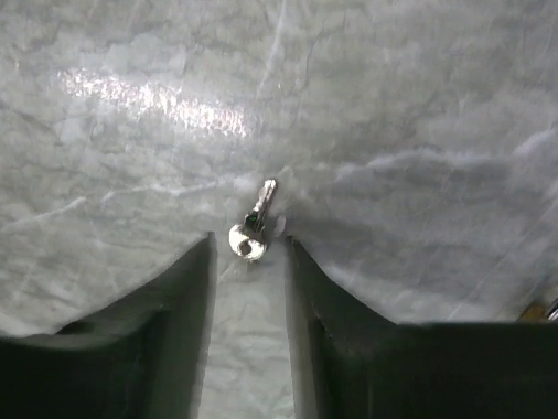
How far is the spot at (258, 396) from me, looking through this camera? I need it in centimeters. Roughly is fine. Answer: 20 cm
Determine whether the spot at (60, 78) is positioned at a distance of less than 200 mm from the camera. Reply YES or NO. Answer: YES
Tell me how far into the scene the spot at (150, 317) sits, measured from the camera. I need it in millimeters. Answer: 81 mm
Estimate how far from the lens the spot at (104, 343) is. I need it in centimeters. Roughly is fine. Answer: 6 cm
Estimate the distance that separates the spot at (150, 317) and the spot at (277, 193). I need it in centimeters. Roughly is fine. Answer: 8 cm
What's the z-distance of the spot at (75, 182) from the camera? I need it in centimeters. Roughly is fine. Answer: 17 cm
